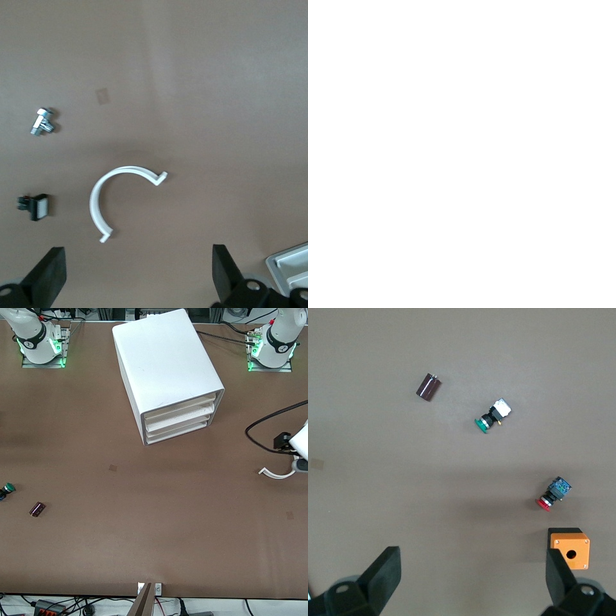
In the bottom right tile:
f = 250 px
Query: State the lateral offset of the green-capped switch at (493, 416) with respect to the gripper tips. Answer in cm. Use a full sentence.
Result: The sideways correction needed to align the end effector with the green-capped switch at (493, 416) is 1.8 centimetres right.
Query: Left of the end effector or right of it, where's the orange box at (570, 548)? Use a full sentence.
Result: With respect to the fingers, the orange box at (570, 548) is located on the right.
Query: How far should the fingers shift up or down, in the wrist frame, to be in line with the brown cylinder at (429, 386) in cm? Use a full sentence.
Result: In the gripper's frame, the brown cylinder at (429, 386) sits relative to its pointing line, up or down, at 17.8 centimetres up.
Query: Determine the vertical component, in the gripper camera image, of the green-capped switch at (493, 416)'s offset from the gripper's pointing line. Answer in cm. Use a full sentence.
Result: Viewed through the wrist-mounted camera, the green-capped switch at (493, 416) is displaced vertically from the gripper's boresight by 11.6 centimetres up.
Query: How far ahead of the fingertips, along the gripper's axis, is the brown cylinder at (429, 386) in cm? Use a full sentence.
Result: Along the gripper's pointing direction, the brown cylinder at (429, 386) lies ahead of the fingertips by 38.4 centimetres.
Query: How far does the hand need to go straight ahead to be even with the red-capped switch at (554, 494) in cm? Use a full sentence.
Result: The along-axis distance from the fingertips to the red-capped switch at (554, 494) works out to 38.3 centimetres.
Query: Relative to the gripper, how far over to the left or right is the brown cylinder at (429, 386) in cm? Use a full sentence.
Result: The left/right gap between the gripper fingers and the brown cylinder at (429, 386) measures 11.7 centimetres left.
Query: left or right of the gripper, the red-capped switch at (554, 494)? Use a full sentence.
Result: Aligning the TCP with the red-capped switch at (554, 494) requires a shift to the right.
